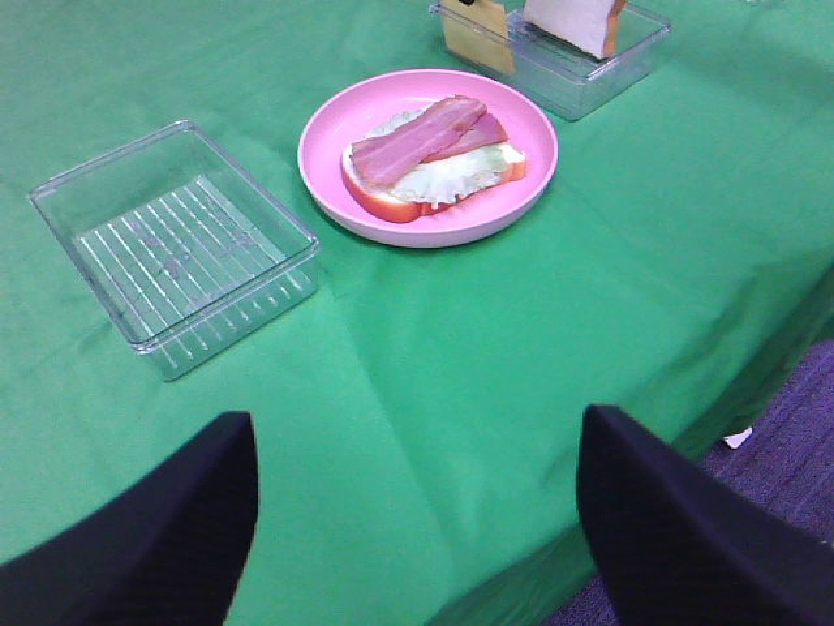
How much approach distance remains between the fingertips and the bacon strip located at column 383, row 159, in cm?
41.3 centimeters
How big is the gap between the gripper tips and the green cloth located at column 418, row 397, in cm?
28.9 centimeters
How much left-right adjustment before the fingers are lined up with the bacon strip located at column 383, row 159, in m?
0.019 meters to the left
